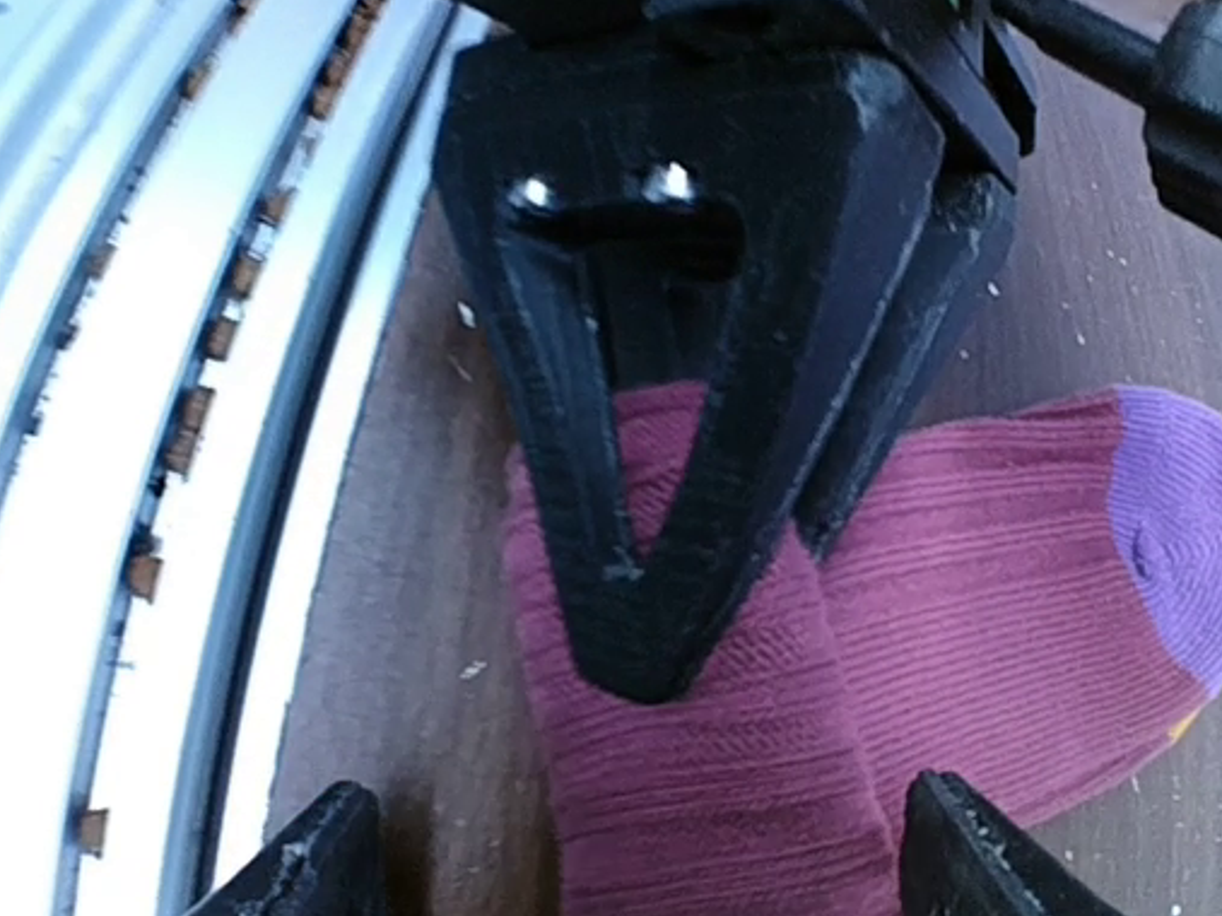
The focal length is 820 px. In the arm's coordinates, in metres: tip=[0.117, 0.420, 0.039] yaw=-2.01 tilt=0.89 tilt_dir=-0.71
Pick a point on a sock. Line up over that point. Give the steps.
Sock: at (726, 842)
Going straight down, the gripper lands at: (646, 830)
Gap right in the image ≈ 0.008 m
Gap up in the image ≈ -0.002 m
Image right, in the arm's axes = (cos(yaw), sin(yaw)) = (cos(-2.01), sin(-2.01)) = (-0.425, -0.905)
Image up, in the arm's axes = (-sin(yaw), cos(yaw)) = (0.905, -0.425)
Move = gap right · image right + gap up · image up = 0.008 · (-0.425, -0.905) + (-0.002) · (0.905, -0.425) = (-0.005, -0.006) m
Goal = tip + move = (0.117, 0.420) + (-0.005, -0.006) = (0.112, 0.414) m
Distance to move = √((-0.005)² + (-0.006)²) = 0.008 m
Lined up before the move (within 0.02 m)? 0.008 < 0.02, so yes
